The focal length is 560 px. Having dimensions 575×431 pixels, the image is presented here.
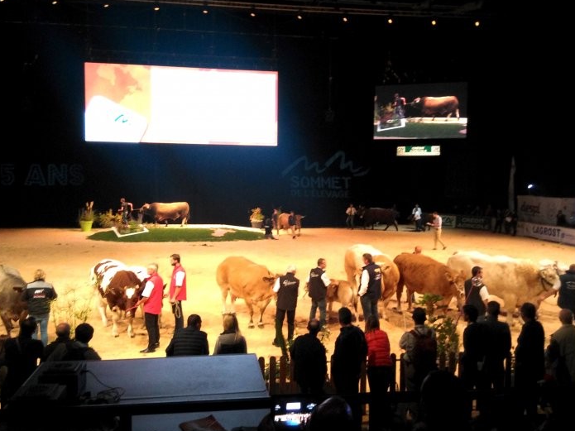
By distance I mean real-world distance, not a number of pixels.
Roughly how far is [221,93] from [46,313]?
50.9ft

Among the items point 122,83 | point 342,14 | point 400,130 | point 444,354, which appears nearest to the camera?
point 444,354

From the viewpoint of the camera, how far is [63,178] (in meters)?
25.9

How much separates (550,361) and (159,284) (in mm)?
5426

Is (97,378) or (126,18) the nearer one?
(97,378)

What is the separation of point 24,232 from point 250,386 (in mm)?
22990

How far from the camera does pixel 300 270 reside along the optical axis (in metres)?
14.7

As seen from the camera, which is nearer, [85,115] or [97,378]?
[97,378]

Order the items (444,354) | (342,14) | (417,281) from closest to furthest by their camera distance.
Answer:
(444,354), (417,281), (342,14)

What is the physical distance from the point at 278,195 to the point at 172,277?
18593mm

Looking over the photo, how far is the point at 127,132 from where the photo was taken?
22.0 meters

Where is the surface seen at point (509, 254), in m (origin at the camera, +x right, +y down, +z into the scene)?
(7.29, 1.28, 18.43)

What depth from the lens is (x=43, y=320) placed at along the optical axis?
26.0ft

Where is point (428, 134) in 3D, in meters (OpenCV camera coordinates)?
(6.48, -3.71, 25.66)

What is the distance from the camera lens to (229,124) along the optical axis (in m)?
22.4

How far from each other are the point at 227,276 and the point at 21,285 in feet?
11.4

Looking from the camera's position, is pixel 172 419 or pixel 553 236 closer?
pixel 172 419

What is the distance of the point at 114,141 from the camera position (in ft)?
72.8

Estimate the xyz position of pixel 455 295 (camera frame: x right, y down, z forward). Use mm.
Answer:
(3081, 1472, 10298)

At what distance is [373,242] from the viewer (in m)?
21.2

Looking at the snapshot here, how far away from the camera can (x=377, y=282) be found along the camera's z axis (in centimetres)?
934

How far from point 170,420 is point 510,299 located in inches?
359

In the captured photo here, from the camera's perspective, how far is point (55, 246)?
61.7 ft
